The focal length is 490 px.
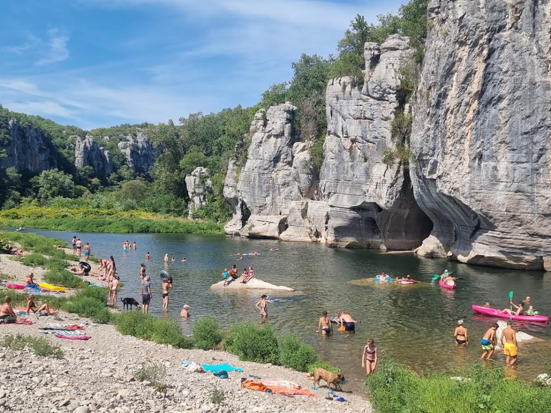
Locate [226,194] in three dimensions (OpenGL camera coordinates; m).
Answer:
(-5.57, 1.34, -56.50)

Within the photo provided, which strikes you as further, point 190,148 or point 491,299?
point 190,148

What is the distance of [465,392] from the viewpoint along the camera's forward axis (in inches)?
331

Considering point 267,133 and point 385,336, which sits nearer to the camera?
point 385,336

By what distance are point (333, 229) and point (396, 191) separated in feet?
23.3

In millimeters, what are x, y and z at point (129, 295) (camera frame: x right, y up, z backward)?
(-6620, -4049, -22395)

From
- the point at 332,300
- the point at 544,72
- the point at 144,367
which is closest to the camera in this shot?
the point at 144,367

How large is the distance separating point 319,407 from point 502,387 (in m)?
3.47

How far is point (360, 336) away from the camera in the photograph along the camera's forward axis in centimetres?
1630

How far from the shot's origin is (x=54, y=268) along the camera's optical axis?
24.6 m

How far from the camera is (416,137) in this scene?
3228 centimetres

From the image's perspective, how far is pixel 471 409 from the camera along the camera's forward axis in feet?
25.9

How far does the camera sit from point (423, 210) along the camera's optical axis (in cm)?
3534

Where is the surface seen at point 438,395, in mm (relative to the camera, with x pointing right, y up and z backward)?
(2768, -3201, -8350)

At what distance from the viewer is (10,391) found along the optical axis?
803 cm

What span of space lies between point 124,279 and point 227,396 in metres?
18.4

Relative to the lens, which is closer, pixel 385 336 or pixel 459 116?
pixel 385 336

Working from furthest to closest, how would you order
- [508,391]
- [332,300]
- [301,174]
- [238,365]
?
[301,174] > [332,300] > [238,365] > [508,391]

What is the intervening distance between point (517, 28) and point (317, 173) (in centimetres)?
2518

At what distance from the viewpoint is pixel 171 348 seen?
13447mm

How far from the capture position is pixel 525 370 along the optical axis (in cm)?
1334

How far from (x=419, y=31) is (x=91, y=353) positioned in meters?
34.6

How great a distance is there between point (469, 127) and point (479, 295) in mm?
10881
